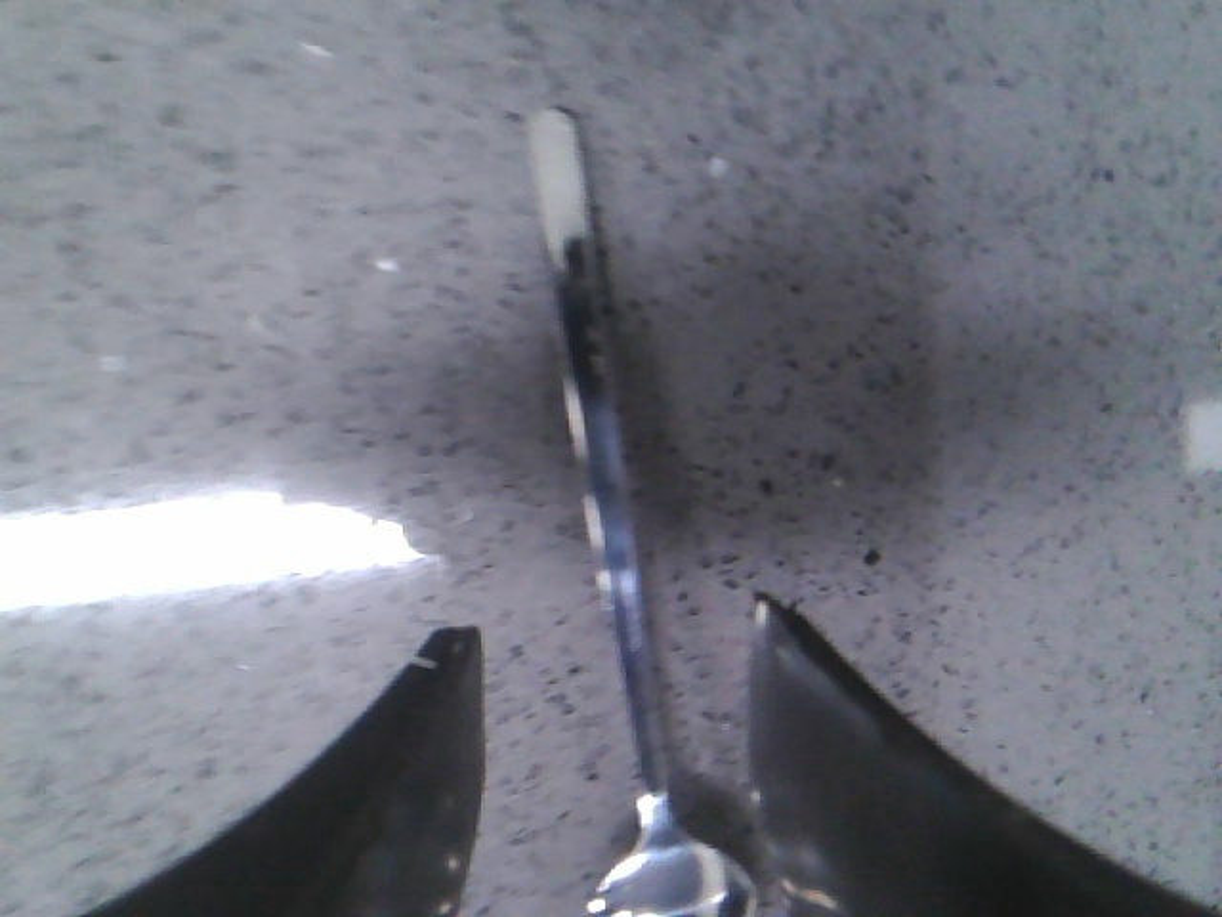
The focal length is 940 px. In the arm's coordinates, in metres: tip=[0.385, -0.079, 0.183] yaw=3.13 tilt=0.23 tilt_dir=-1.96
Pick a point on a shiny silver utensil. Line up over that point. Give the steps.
Shiny silver utensil: pixel (673, 877)
Spot straight below the gripper: (593, 548)
Offset right in the image ≈ 0.015 m
Offset up in the image ≈ -0.073 m
Image right, in the arm's axes = (cos(yaw), sin(yaw)) = (cos(3.13), sin(3.13)) = (-1.000, 0.012)
Image up, in the arm's axes = (-sin(yaw), cos(yaw)) = (-0.012, -1.000)
Move = offset right · image right + offset up · image up = 0.015 · (-1.000, 0.012) + (-0.073) · (-0.012, -1.000) = (-0.014, 0.073) m
New position = tip + move = (0.385, -0.079) + (-0.014, 0.073) = (0.371, -0.006) m
Distance to move = √((-0.014)² + 0.073²) = 0.074 m
Already lined up (within 0.02 m)? 0.074 ≥ 0.02, so no
